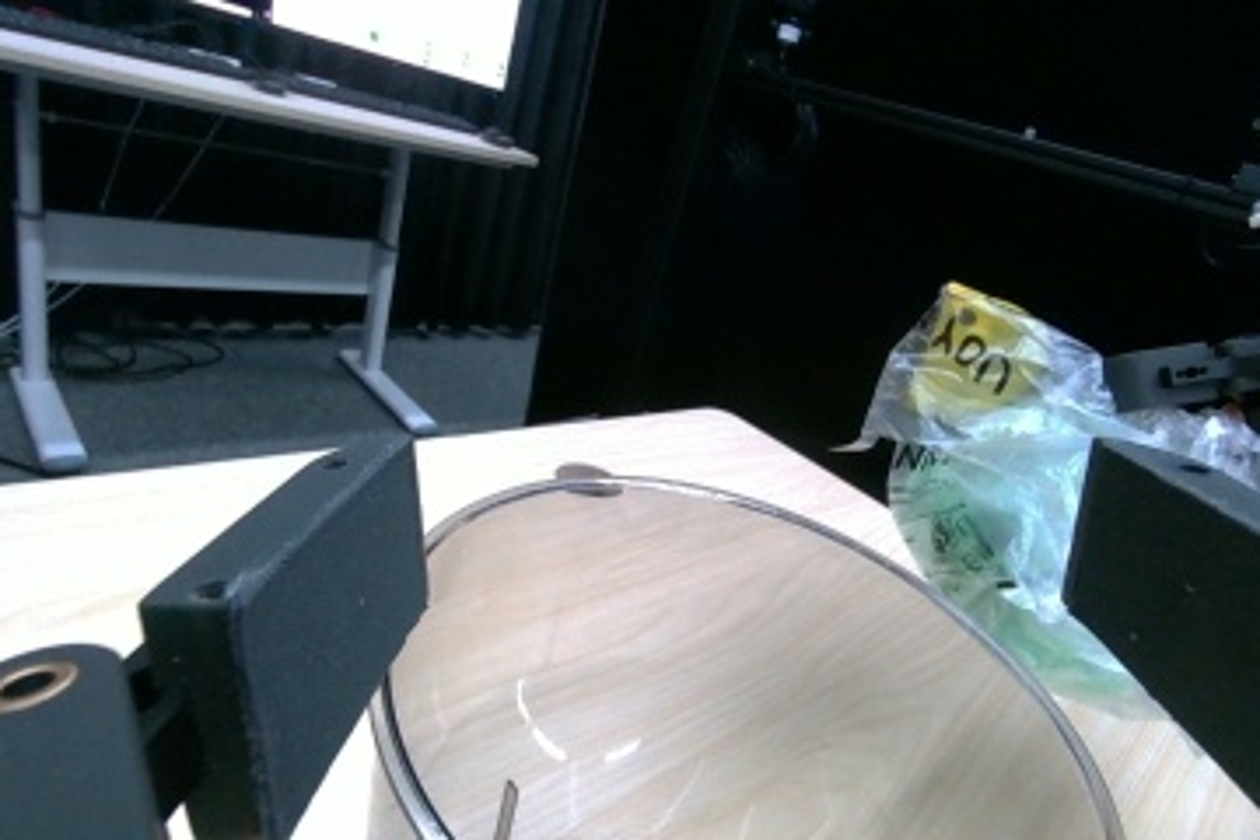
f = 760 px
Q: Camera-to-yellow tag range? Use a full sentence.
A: The yellow tag sits 30.5 cm from the camera.
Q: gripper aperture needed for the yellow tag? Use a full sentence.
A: The real-world width of the yellow tag is close to 4.3 cm.
